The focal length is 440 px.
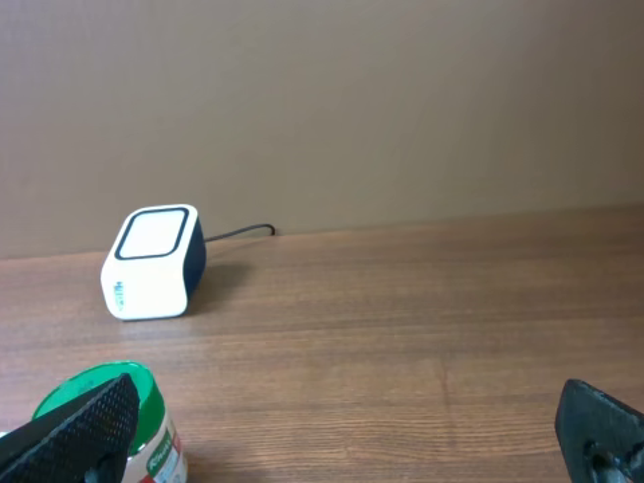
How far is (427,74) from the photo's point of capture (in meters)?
0.54

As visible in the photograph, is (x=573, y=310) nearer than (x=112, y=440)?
No

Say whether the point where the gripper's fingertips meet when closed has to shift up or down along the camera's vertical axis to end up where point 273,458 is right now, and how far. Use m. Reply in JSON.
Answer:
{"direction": "down", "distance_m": 0.116}

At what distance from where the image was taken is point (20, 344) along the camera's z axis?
0.48 meters

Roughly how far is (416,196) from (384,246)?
9.5 cm

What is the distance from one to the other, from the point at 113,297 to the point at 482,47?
514mm

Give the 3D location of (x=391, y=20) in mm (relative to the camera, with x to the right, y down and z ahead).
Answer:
(83, -263, 511)

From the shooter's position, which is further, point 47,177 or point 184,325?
point 47,177

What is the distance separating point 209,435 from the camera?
0.33 meters

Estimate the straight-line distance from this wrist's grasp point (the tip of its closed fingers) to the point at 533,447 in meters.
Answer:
0.25

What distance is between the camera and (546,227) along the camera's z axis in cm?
57.0

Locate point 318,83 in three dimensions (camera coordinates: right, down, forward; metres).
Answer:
(-0.003, -0.200, 0.551)

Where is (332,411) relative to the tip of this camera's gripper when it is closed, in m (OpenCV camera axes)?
(0.003, 0.095, 0.238)

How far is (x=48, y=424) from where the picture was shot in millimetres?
73

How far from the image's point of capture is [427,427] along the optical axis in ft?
1.01

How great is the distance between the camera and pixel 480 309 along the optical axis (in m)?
0.42

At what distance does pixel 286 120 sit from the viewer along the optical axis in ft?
1.89

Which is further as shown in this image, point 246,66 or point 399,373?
point 246,66

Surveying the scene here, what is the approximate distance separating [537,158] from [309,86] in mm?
323

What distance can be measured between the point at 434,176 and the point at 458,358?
0.30 metres

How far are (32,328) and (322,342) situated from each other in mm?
337

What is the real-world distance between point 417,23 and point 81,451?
54.8cm

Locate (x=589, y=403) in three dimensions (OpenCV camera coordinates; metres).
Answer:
(0.051, 0.031, 0.080)

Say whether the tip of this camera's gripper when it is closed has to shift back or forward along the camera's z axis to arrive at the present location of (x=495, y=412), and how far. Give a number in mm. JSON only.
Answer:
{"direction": "forward", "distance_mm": 215}

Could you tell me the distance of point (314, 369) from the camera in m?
0.38

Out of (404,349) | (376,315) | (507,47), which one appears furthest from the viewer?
(507,47)

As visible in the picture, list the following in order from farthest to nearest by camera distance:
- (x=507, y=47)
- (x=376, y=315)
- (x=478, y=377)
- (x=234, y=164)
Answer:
(x=234, y=164), (x=507, y=47), (x=376, y=315), (x=478, y=377)
